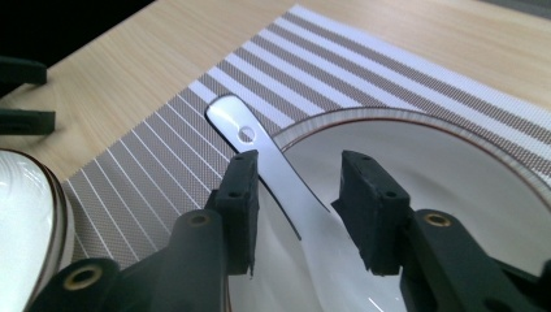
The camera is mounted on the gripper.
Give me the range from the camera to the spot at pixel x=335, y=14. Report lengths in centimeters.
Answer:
Roughly 28.5 centimeters
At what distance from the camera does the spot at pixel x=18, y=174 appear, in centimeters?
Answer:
Roughly 20.6 centimeters
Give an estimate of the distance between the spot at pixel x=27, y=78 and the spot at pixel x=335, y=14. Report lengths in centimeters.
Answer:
Roughly 32.6 centimeters
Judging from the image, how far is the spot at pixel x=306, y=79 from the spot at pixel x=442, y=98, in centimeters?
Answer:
Roughly 10.7 centimeters
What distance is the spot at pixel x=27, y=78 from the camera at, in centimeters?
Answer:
Roughly 29.3 centimeters
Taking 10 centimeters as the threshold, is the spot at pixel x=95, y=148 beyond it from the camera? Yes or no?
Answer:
Yes
